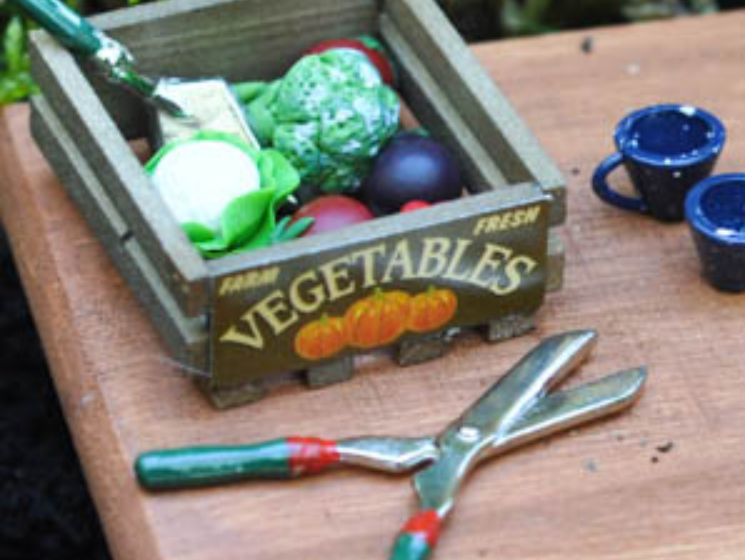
Q: Distance, the miniature vegetable at (326, 116) to the garden shears at (428, 458)? [millimetres] Just the number.
A: 31
Q: If I drew a straight line from point (156, 48) to the vegetable crate at (326, 268), how long would it be? [millimetres] Just the number.
A: 31
Q: distance camera the miniature vegetable at (326, 116)
[millimetres] Just the number.
A: 264
